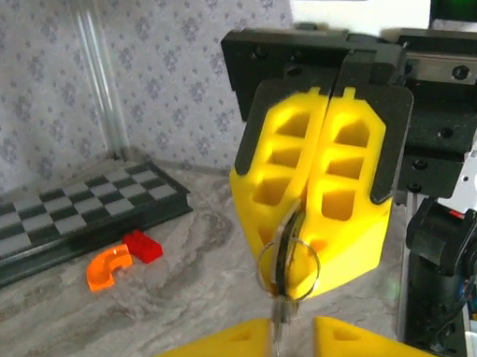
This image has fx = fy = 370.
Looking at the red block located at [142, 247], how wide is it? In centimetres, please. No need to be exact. 4
